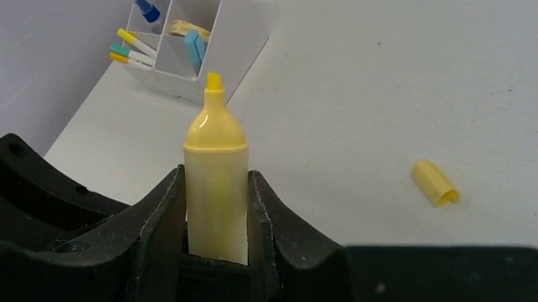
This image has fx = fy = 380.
| the uncapped yellow highlighter at x=214, y=181 measured length | 7 cm |
| the uncapped yellow highlighter at x=214, y=181 width | 2 cm |
| depth of the white organizer tray at x=238, y=36 | 51 cm |
